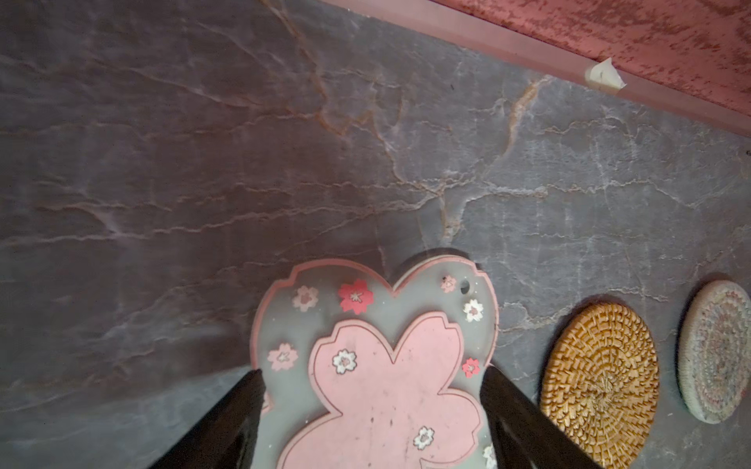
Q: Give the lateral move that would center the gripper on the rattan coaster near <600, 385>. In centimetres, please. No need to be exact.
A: 15 centimetres to the right
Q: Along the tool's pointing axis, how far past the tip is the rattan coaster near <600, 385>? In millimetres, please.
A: around 46 millimetres
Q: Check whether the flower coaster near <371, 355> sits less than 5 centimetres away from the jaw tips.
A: yes
